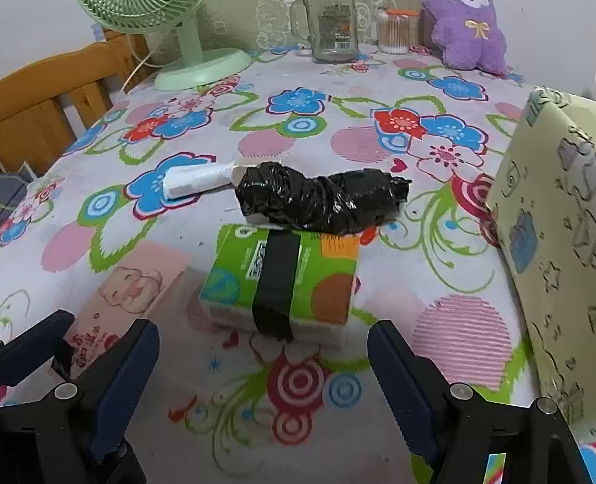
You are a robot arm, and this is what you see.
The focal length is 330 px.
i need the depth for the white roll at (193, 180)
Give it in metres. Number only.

0.236

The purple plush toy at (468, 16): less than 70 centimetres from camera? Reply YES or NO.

YES

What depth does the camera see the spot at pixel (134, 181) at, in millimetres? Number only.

275

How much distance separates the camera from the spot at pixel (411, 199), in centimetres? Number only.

22.1

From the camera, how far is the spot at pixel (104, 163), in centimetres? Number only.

30.9

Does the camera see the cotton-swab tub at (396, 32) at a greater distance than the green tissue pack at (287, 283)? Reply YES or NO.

YES

